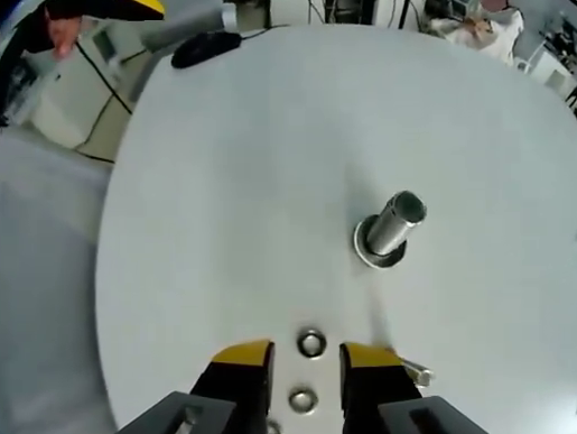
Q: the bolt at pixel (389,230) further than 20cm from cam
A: no
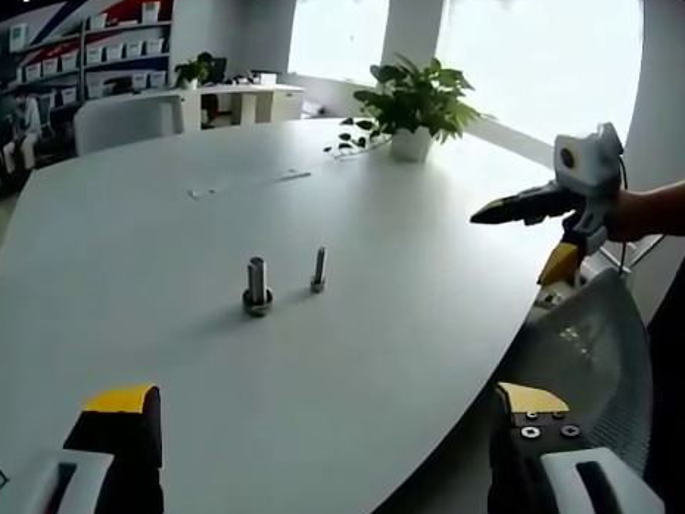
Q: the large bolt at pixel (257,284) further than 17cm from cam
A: yes
